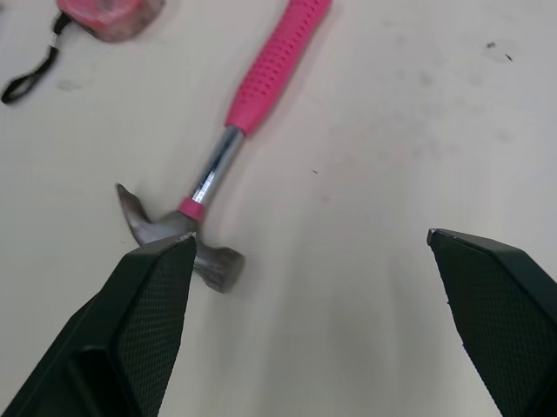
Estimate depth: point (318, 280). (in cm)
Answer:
15.6
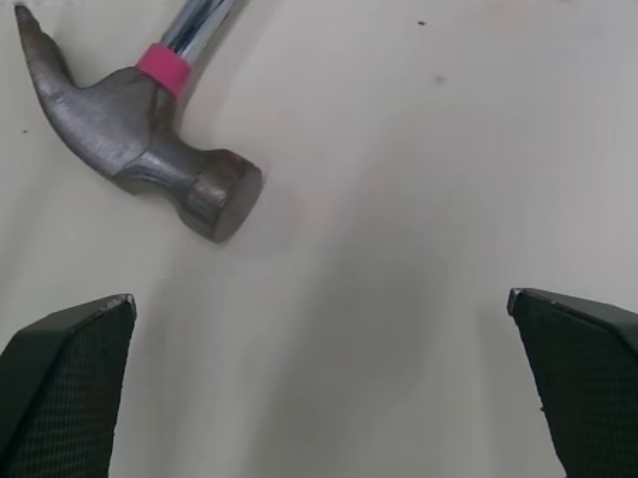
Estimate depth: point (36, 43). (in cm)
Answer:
12.7
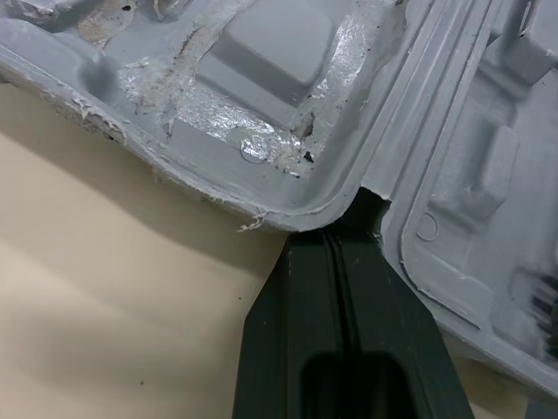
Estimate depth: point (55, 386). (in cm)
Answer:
8.4
